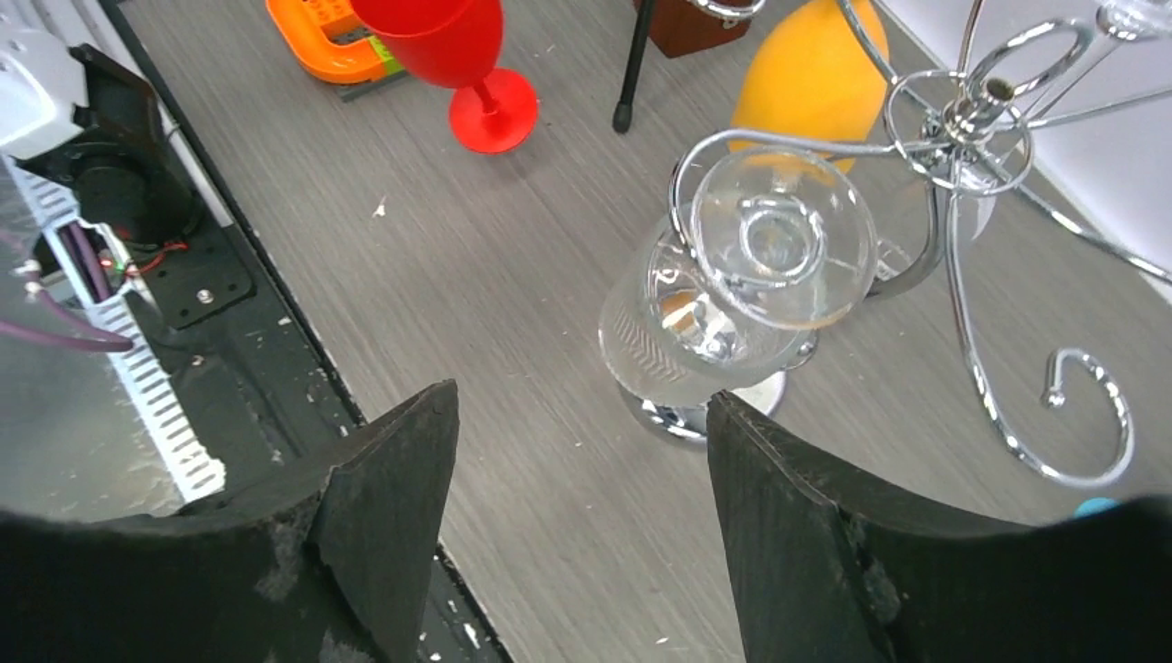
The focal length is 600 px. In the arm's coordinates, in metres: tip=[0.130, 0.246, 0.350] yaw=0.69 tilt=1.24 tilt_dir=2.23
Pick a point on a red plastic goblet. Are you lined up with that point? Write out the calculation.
Red plastic goblet: pixel (441, 35)
Spot straight below the gripper: (542, 508)
Gap right in the picture ~ -0.072 m
Gap up in the picture ~ 0.237 m
Picture right, in the arm's axes = (cos(yaw), sin(yaw)) = (cos(0.69), sin(0.69)) = (0.771, 0.637)
Picture up, in the arm's axes = (-sin(yaw), cos(yaw)) = (-0.637, 0.771)
Move = gap right * picture right + gap up * picture up = -0.072 * (0.771, 0.637) + 0.237 * (-0.637, 0.771) = (-0.206, 0.137) m
Goal = tip + move = (0.130, 0.246) + (-0.206, 0.137) = (-0.076, 0.383) m
Length of the move = sqrt((-0.206)**2 + 0.137**2) = 0.247 m
Lined up (within 0.02 m)? 0.247 >= 0.02, so no
